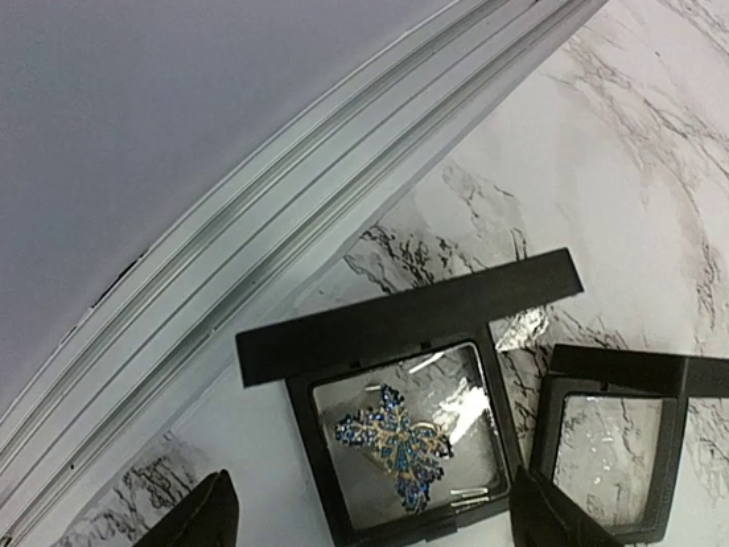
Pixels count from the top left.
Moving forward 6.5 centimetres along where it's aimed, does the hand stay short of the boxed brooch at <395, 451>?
no

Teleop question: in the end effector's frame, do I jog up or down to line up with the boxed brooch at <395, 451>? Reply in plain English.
The gripper should go down.

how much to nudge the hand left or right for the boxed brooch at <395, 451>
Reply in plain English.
Approximately 0.7 centimetres to the right.

